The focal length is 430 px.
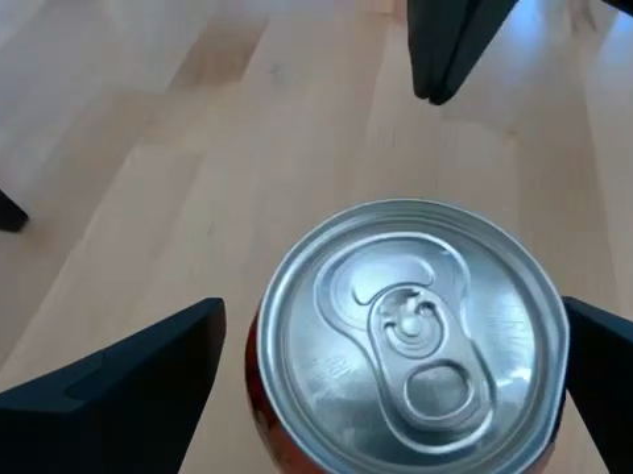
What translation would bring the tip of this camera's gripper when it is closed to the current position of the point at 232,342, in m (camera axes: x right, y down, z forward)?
(-0.055, 0.029, 0.092)

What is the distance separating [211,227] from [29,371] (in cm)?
10.6

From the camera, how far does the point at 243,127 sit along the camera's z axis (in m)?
0.277

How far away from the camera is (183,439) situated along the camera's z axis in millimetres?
87

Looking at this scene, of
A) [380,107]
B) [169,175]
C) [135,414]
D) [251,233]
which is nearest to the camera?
[135,414]

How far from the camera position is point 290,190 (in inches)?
9.76

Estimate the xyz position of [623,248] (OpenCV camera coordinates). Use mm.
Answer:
(164, 6, 218)

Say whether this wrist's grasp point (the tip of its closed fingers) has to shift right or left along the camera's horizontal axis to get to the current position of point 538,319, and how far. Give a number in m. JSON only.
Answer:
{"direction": "right", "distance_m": 0.030}

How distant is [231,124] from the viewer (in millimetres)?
278

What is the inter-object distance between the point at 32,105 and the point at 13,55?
0.063m

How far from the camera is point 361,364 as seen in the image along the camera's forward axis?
0.082m

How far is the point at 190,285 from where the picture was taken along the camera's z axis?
0.715 ft

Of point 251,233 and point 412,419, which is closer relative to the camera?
point 412,419

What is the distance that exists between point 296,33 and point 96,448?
0.325 metres

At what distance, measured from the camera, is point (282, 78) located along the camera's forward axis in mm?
301

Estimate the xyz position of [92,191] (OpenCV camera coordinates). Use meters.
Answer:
(-0.129, -0.026, 0.253)

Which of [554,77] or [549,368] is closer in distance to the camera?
[549,368]

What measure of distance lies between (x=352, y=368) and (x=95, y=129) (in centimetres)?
26.5

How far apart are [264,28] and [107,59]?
118 millimetres

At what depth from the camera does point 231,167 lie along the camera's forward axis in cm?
25.9

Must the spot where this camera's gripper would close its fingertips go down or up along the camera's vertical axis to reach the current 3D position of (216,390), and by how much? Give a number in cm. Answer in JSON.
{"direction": "down", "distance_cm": 4.8}

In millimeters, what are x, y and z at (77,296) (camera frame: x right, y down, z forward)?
(-119, 30, 217)

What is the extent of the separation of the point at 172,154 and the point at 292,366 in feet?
0.708

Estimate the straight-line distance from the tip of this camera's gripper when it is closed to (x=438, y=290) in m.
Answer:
0.025

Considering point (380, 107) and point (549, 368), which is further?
point (380, 107)

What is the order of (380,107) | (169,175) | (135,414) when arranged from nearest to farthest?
(135,414), (169,175), (380,107)

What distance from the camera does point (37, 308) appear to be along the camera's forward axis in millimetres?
214
